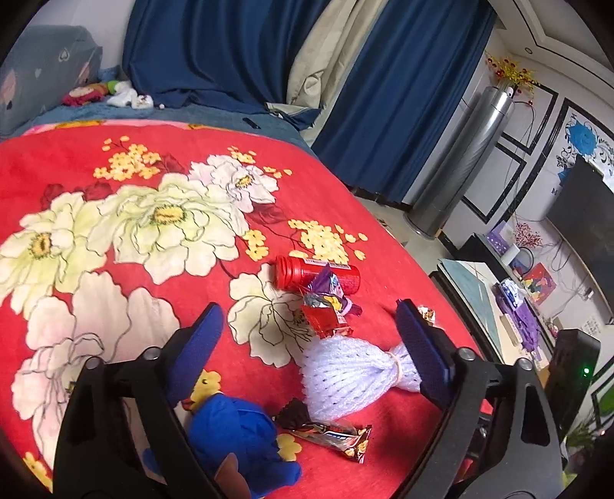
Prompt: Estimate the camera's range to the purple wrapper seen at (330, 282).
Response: 19.7 centimetres

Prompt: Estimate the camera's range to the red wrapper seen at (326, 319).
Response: 13.8 centimetres

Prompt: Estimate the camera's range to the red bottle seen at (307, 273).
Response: 22.7 centimetres

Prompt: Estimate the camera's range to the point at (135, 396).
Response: 4.4 centimetres

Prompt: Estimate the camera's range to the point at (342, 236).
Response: 34.0 centimetres

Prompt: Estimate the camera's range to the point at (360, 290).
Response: 27.4 centimetres

